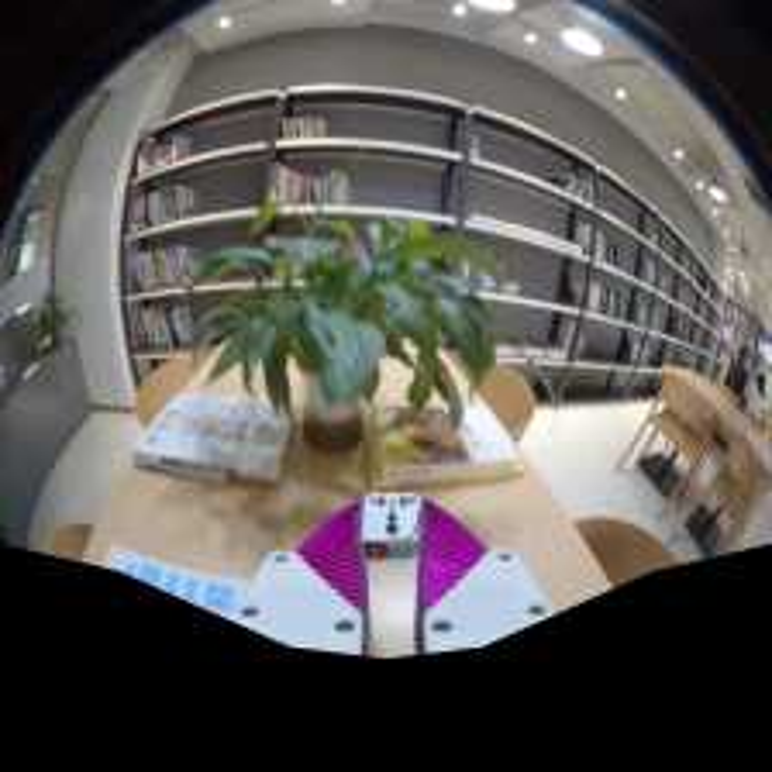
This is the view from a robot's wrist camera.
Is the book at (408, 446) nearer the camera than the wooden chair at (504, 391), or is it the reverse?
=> book
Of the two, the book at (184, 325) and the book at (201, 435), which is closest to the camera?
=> book at (201, 435)
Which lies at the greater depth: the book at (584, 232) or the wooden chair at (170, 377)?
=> book
